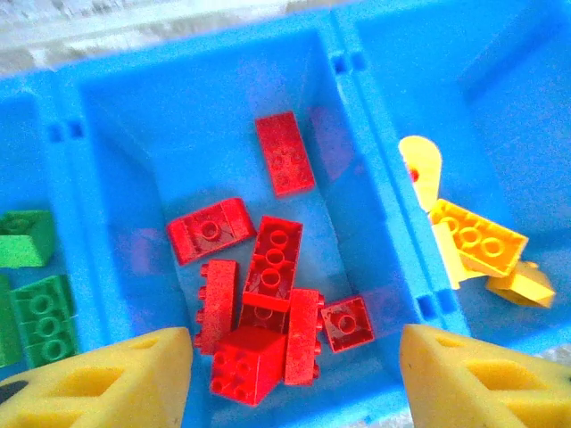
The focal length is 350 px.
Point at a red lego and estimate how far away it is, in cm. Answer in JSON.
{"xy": [278, 131], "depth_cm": 27.4}
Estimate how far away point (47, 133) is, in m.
0.172
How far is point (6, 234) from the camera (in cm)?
24.5
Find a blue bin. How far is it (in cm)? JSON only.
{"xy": [129, 142], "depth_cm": 23.5}
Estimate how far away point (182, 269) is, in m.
0.269
